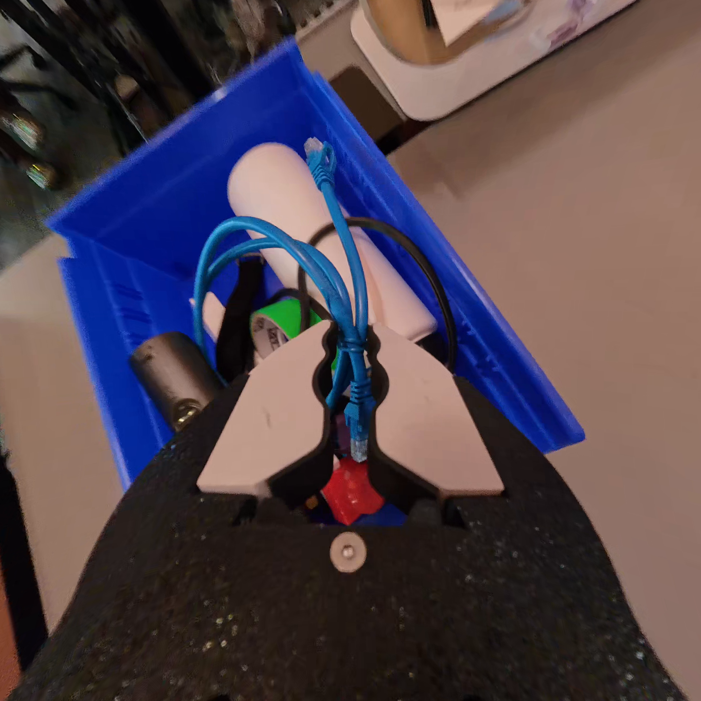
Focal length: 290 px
| the green tape roll at pixel (281, 316) distance from lens (m) | 0.18 |
| 3D dist the red block at pixel (351, 493) to the cluttered blue bin at pixel (159, 198) (m) | 0.26 |
| camera proximity the pale cylinder at pixel (274, 198) vs the point at (198, 441) | point at (198, 441) |
| dist the dark metal cylinder at pixel (170, 366) to the point at (199, 439) (m) | 0.14 |
| the red block at pixel (351, 493) depth from viewpoint (m) | 0.17 |
| the cluttered blue bin at pixel (159, 198) observed depth (m) | 0.23 |
